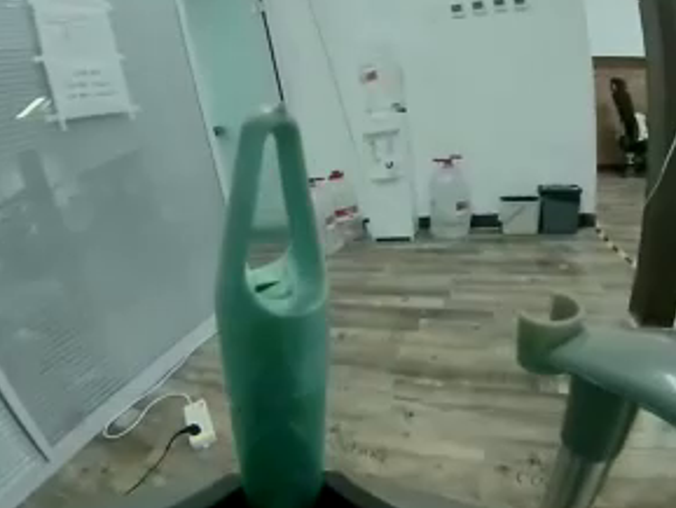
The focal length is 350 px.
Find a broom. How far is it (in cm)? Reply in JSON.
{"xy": [272, 326], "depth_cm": 8.0}
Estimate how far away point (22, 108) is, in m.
0.869
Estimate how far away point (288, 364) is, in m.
0.082
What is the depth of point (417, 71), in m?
1.984
